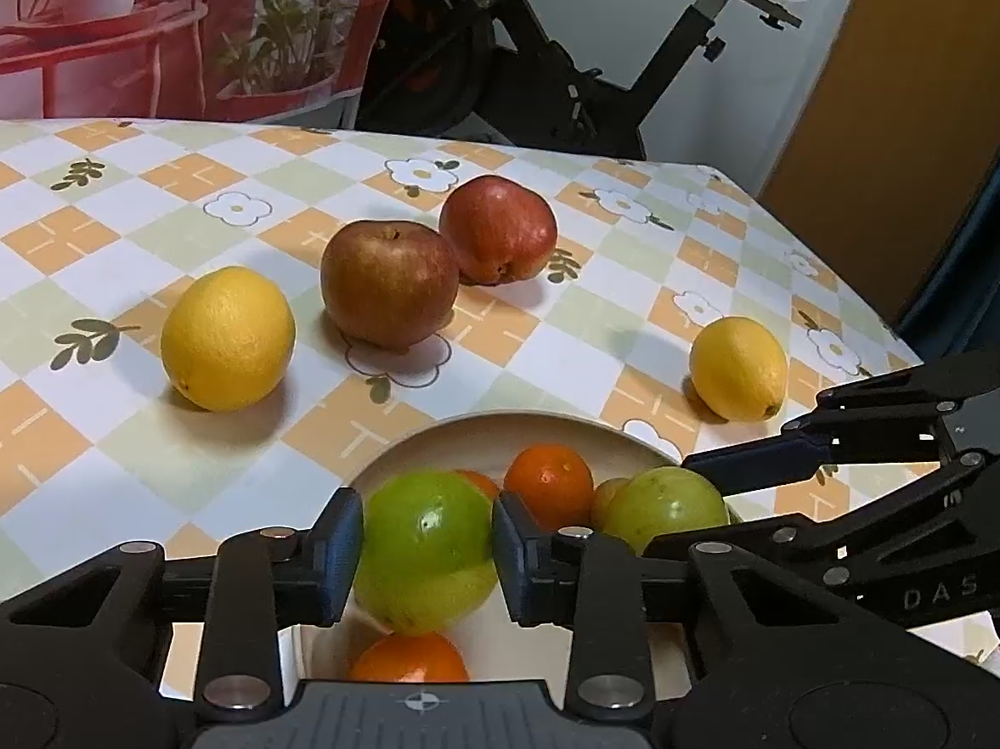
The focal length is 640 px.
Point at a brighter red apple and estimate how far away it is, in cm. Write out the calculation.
Pixel: (500, 227)
Edges: (473, 179), (527, 279)
Size in the image = sqrt((527 - 473)**2 + (279 - 179)**2) = 114 px
Actual size ~ 6.6 cm
Distance = focal length * actual size / size in the image = 640 * 6.6 / 114 = 37.1 cm
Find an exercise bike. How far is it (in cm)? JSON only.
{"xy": [437, 66], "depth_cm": 135.6}
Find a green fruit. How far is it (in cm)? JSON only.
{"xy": [664, 499], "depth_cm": 19.9}
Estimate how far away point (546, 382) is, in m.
0.331
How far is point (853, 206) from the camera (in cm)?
80.2
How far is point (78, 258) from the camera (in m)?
0.318
